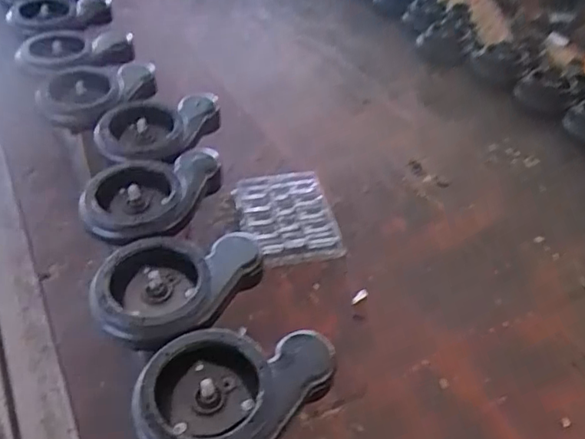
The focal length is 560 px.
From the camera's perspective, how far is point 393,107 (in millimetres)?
1134

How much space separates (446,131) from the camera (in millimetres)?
1083

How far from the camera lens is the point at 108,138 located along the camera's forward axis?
0.69m

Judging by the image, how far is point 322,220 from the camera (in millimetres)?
850

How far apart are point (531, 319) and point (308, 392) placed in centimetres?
42.7

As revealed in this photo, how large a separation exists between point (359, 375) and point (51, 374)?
0.37 metres

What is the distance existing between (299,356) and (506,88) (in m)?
0.93

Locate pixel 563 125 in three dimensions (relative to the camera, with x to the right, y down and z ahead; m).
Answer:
(0.528, -0.183, 1.082)

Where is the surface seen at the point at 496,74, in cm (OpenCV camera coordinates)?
(44.6, -31.7, 121.7)

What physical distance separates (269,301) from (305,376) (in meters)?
0.30

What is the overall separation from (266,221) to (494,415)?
0.41m

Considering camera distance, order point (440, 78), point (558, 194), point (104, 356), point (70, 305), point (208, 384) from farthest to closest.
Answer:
point (440, 78), point (558, 194), point (70, 305), point (104, 356), point (208, 384)

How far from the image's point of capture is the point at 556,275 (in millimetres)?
822

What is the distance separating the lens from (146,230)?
0.58 m

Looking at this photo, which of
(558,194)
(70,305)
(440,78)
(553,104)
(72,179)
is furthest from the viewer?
(440,78)

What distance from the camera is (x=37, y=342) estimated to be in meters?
0.69

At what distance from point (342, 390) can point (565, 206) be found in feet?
1.77

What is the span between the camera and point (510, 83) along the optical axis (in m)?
1.19

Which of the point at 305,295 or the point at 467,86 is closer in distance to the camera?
the point at 305,295

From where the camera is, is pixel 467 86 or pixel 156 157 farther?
pixel 467 86

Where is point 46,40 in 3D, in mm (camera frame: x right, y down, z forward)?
(-390, -284, 882)

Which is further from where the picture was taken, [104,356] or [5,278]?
[5,278]

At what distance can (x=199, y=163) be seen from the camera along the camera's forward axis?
26.31 inches
